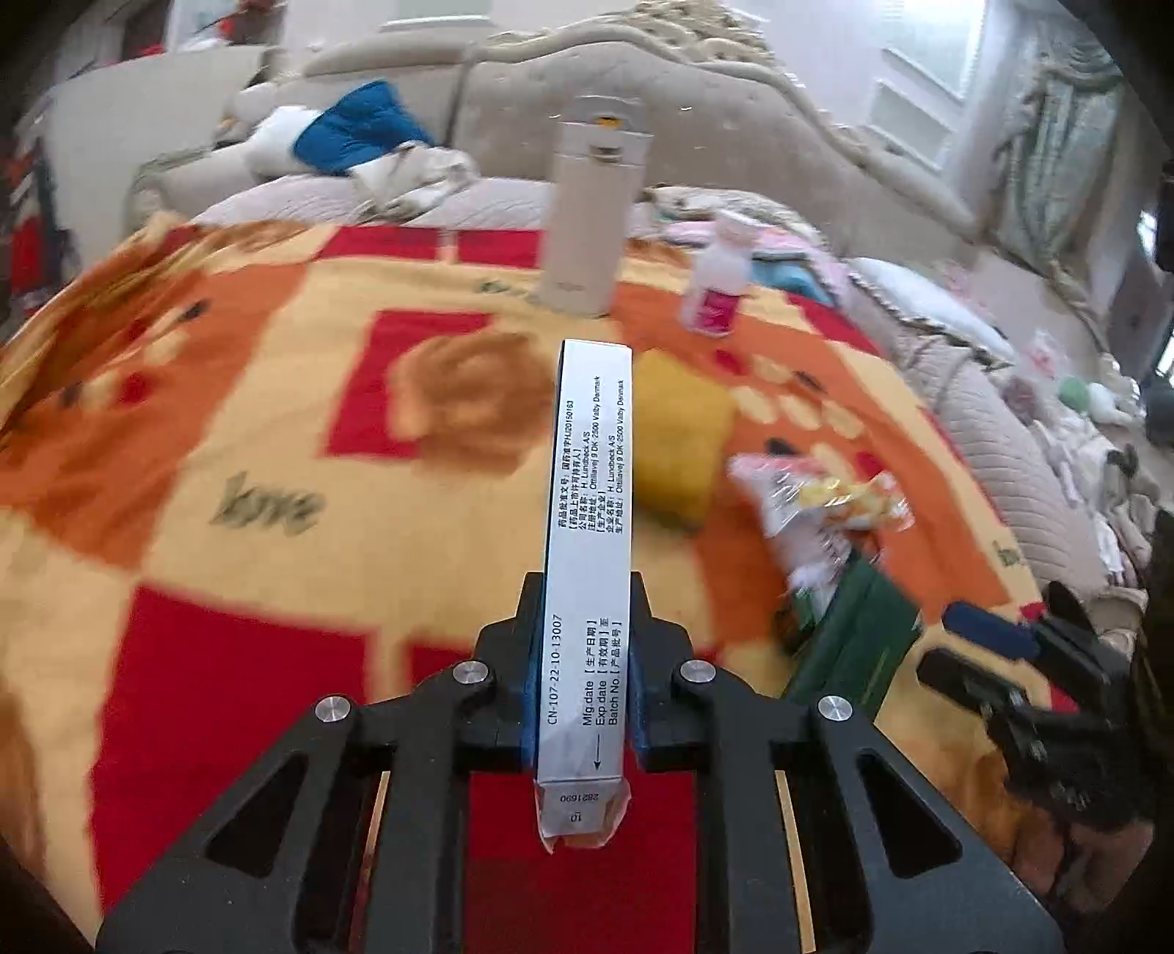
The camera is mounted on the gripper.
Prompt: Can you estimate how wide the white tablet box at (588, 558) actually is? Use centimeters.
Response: ~1.8cm

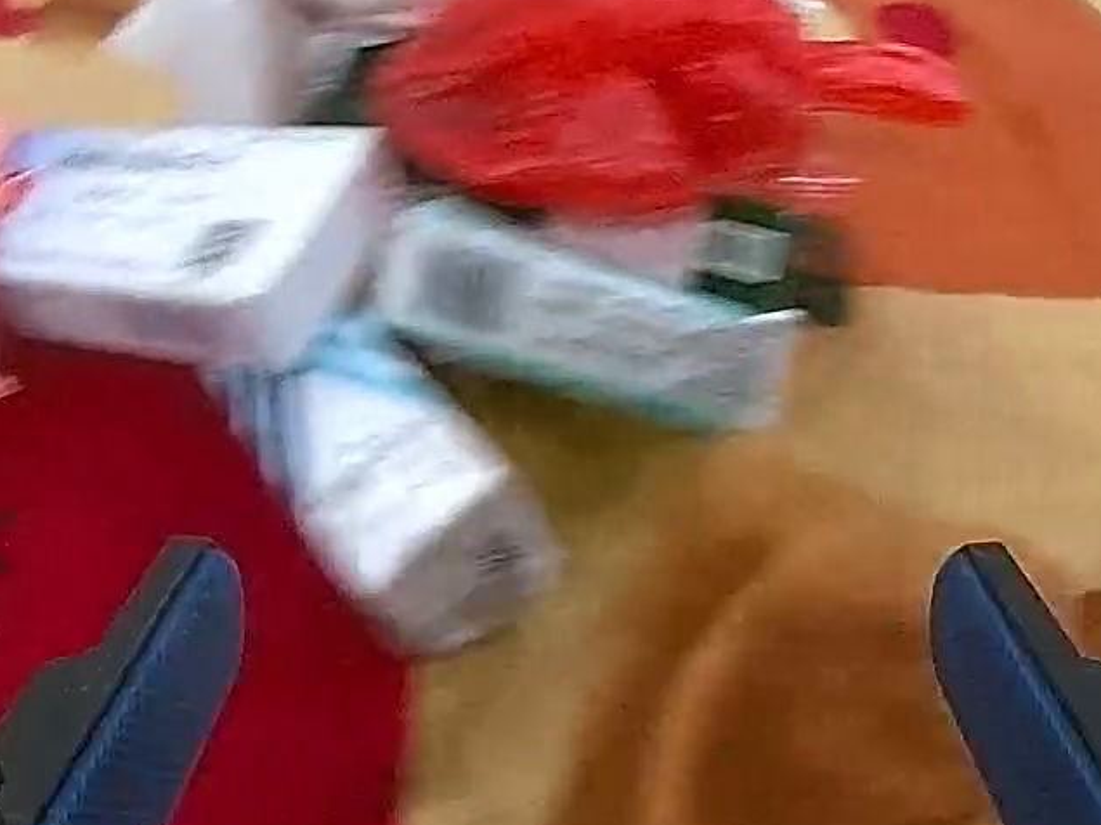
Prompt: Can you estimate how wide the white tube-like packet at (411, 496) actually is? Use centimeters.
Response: ~3.2cm

